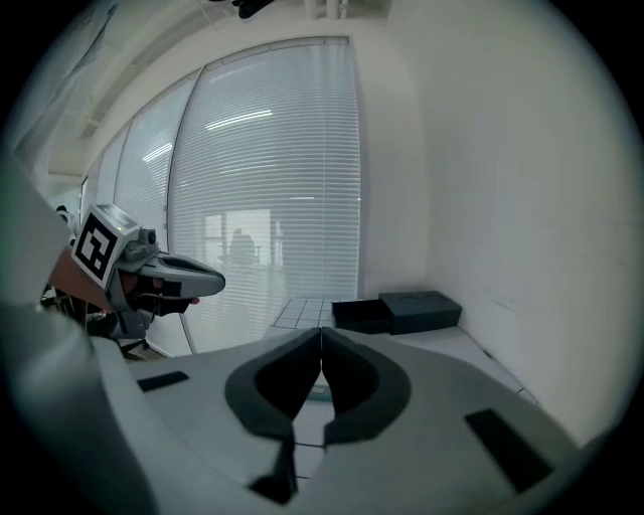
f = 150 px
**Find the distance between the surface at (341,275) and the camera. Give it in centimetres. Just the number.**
64.9

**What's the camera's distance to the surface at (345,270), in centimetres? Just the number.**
64.5

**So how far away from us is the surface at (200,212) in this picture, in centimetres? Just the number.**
63.4

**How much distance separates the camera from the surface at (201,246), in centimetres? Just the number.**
65.9

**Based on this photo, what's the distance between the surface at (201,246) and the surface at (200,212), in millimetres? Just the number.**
175

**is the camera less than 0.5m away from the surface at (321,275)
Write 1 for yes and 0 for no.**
0

